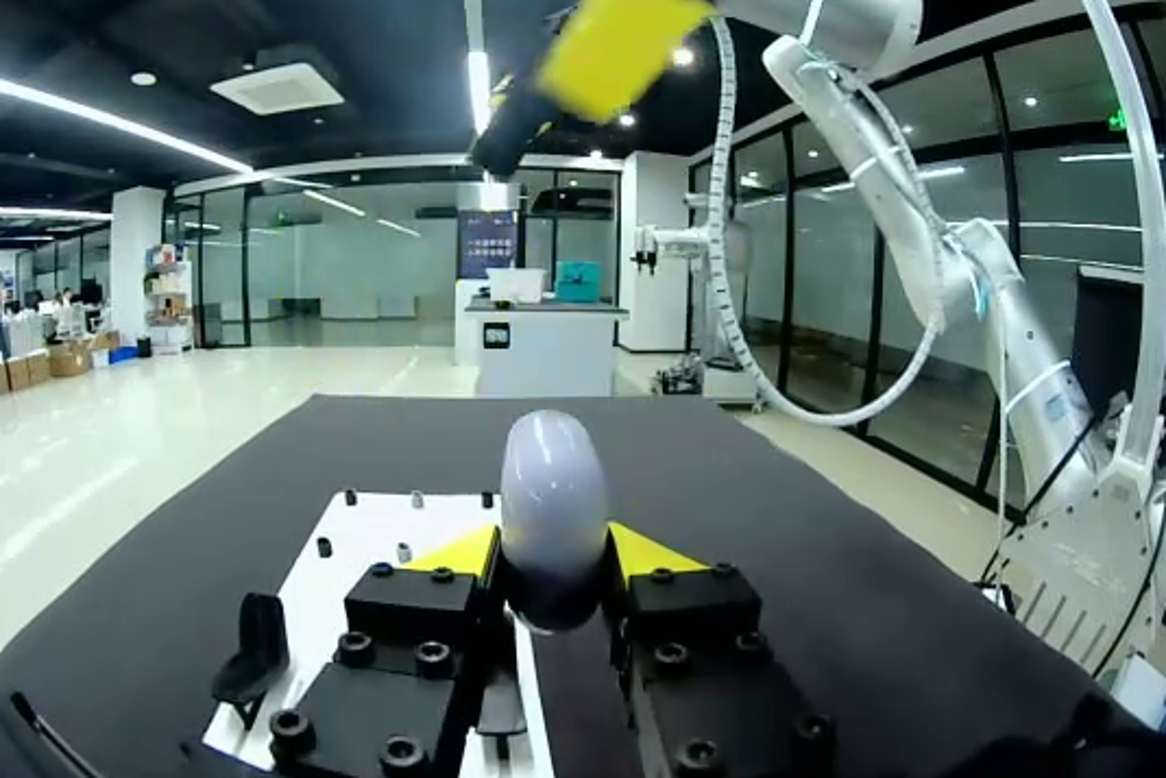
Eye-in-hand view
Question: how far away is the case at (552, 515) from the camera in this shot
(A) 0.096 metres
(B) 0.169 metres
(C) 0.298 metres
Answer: (A)

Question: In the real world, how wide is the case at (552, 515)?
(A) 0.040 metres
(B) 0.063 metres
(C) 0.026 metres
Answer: (C)

